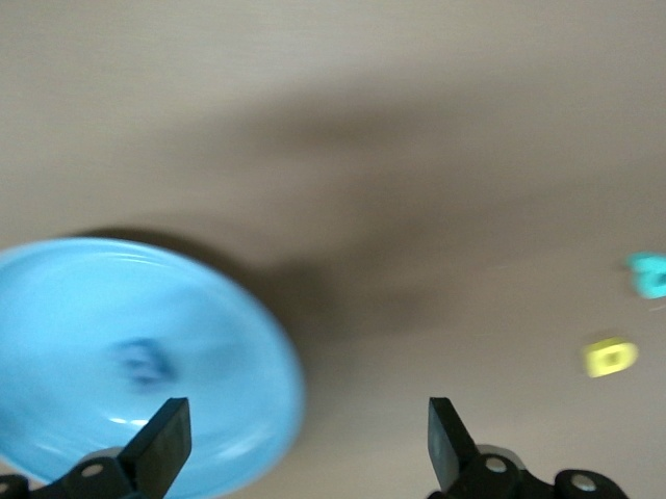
The vertical component of the round blue plate at pixel [83, 311]'s offset from the gripper axis, in the wrist image, is 0.9 inches up.
The straight-line distance between the gripper tips and the blurred periwinkle letter at pixel [142, 363] is 5.2 inches.
To center on the round blue plate at pixel [83, 311], the arm must translate left.
Along the camera's viewing axis, the round blue plate at pixel [83, 311] is 9.1 inches out.
